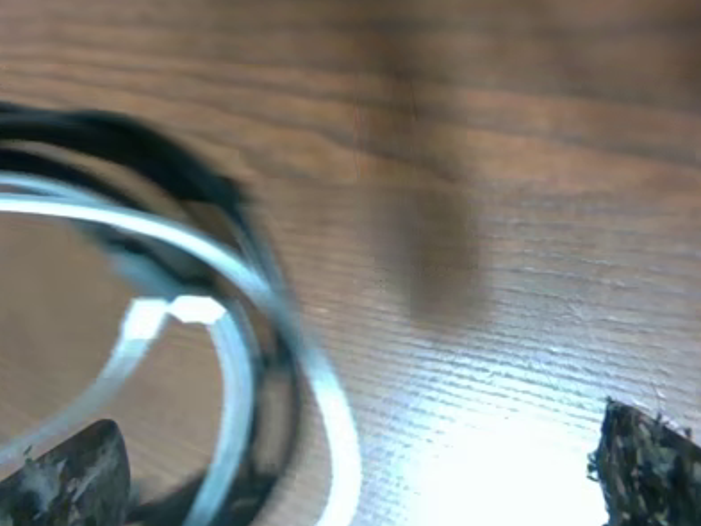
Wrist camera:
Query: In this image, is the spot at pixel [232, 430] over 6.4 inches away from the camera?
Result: Yes.
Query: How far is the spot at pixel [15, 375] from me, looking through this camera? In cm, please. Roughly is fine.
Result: 37 centimeters.
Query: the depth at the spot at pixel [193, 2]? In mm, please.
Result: 266 millimeters.
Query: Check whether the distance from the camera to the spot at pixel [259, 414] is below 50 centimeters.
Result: Yes.
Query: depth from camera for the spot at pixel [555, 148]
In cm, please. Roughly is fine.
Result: 19 centimeters.
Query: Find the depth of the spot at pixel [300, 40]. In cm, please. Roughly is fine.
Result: 24 centimeters.
